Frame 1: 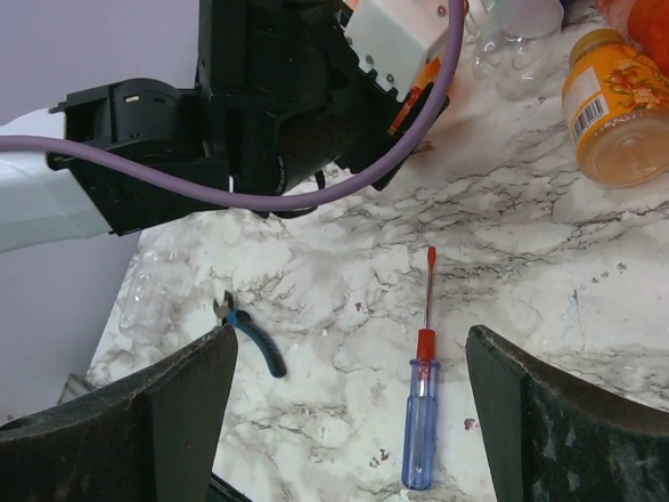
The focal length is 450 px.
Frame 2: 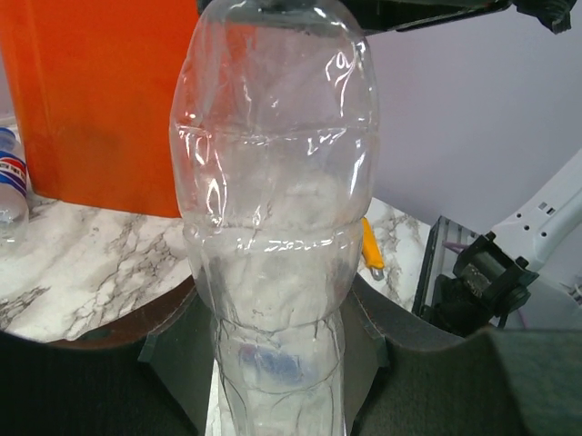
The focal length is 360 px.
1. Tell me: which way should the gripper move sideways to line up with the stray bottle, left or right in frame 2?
left
